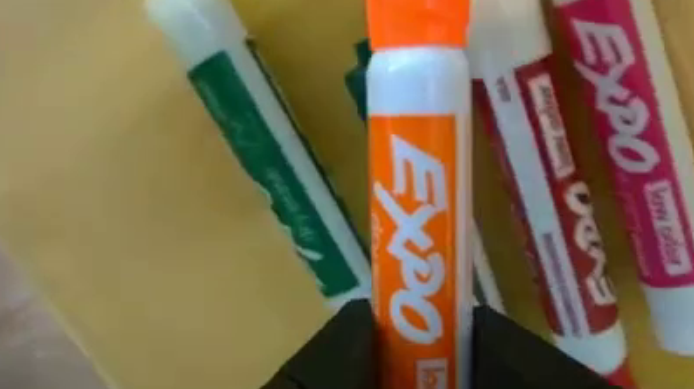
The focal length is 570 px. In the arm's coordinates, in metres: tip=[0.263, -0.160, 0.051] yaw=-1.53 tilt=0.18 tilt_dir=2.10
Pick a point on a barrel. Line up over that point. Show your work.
Barrel: pixel (419, 368)
Spot straight below the gripper: (428, 328)
Offset right in the image ≈ 0.000 m
Offset up in the image ≈ 0.005 m, after correcting for the viewing angle (in raw pixels, the point is below the landing spot)
Image right, in the arm's axes = (cos(yaw), sin(yaw)) = (cos(-1.53), sin(-1.53)) = (0.041, -0.999)
Image up, in the arm's axes = (-sin(yaw), cos(yaw)) = (0.999, 0.041)
Move = offset right × image right + offset up × image up = 0.000 × (0.041, -0.999) + 0.005 × (0.999, 0.041) = (0.005, 0.000) m
Target = tip + move = (0.263, -0.160) + (0.005, 0.000) = (0.268, -0.160) m
Distance to move = √(0.005² + 0.000²) = 0.005 m
Lined up already (within 0.02 m)? 0.005 < 0.02, so yes
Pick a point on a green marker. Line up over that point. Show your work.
Green marker: pixel (258, 157)
Spot straight below the gripper: (428, 328)
Offset right in the image ≈ -0.041 m
Offset up in the image ≈ 0.025 m
Image right, in the arm's axes = (cos(yaw), sin(yaw)) = (cos(-1.53), sin(-1.53)) = (0.041, -0.999)
Image up, in the arm's axes = (-sin(yaw), cos(yaw)) = (0.999, 0.041)
Move = offset right × image right + offset up × image up = -0.041 × (0.041, -0.999) + 0.025 × (0.999, 0.041) = (0.023, 0.042) m
Target = tip + move = (0.263, -0.160) + (0.023, 0.042) = (0.286, -0.118) m
Distance to move = √(0.023² + 0.042²) = 0.048 m
Lined up already (within 0.02 m)? 0.048 ≥ 0.02, so no
